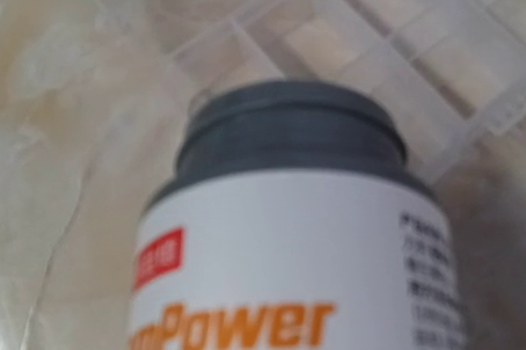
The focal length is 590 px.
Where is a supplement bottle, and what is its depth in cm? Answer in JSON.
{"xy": [296, 306], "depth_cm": 6.7}
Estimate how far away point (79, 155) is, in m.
0.163
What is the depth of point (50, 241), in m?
0.154
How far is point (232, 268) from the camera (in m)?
0.071
